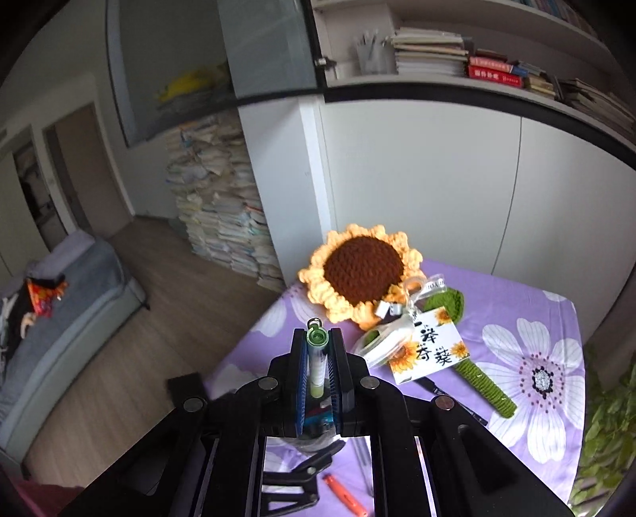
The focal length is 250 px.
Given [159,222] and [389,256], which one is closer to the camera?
[389,256]

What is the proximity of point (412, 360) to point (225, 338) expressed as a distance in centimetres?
96.6

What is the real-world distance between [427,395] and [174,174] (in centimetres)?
156.9

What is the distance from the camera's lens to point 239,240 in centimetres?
123.8

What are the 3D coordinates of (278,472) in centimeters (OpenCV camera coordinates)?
(-3.2, 17.2, 15.7)

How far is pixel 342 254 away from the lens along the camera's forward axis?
0.402m

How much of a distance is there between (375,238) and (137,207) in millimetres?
3682

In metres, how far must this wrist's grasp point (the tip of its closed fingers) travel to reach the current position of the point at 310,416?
0.100

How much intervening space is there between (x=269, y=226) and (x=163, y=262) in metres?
1.321

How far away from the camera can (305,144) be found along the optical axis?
1.992ft

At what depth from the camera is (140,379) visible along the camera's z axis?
894 millimetres

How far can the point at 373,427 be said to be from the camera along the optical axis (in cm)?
6.4

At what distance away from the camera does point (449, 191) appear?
0.544 m

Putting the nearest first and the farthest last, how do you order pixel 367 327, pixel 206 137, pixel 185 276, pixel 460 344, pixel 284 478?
1. pixel 284 478
2. pixel 460 344
3. pixel 367 327
4. pixel 206 137
5. pixel 185 276

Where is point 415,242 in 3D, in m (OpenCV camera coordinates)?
(0.300, -0.089, 0.695)

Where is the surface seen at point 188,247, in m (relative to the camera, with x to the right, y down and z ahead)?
(-1.039, -0.195, 1.797)

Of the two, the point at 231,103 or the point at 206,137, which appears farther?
the point at 206,137

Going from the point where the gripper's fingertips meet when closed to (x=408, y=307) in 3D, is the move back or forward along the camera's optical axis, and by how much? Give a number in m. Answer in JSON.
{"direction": "forward", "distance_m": 0.196}

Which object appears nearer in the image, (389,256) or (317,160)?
(389,256)

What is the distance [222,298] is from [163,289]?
0.538m

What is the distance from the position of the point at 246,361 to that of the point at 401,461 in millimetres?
352

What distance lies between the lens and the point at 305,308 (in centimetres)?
43.0

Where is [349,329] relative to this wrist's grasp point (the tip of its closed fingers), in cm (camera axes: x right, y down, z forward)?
(5.3, 5.5, 25.1)

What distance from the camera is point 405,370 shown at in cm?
28.1

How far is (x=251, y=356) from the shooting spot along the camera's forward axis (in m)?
0.364

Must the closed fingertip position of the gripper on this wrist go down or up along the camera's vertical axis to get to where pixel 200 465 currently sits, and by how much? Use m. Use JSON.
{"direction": "down", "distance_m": 0.018}

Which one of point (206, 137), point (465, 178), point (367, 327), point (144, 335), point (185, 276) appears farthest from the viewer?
point (185, 276)
